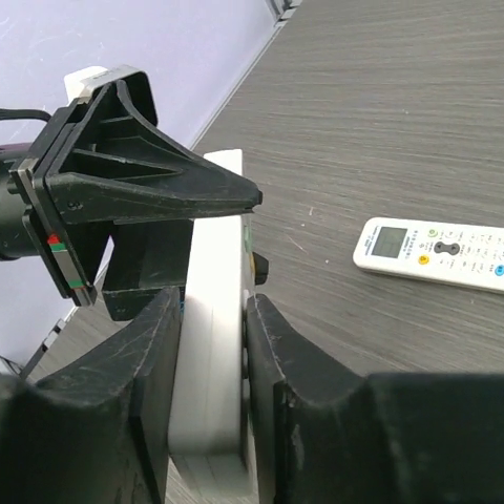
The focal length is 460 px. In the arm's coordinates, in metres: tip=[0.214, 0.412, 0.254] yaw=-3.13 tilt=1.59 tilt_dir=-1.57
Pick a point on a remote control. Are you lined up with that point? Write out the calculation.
Remote control: at (483, 257)
Going straight down, the gripper lands at: (406, 475)
Error right in the image ≈ 0.095 m
Error up in the image ≈ 0.127 m
Image right, in the arm's axes = (cos(yaw), sin(yaw)) = (cos(-3.13), sin(-3.13)) = (-1.000, -0.012)
Image up, in the arm's axes = (-sin(yaw), cos(yaw)) = (0.012, -1.000)
Move = error right × image right + error up × image up = 0.095 × (-1.000, -0.012) + 0.127 × (0.012, -1.000) = (-0.093, -0.128) m
Goal = tip + move = (0.214, 0.412) + (-0.093, -0.128) = (0.121, 0.284) m
Distance to move = √((-0.093)² + (-0.128)²) = 0.158 m
Lined up (within 0.02 m)? 0.158 ≥ 0.02, so no
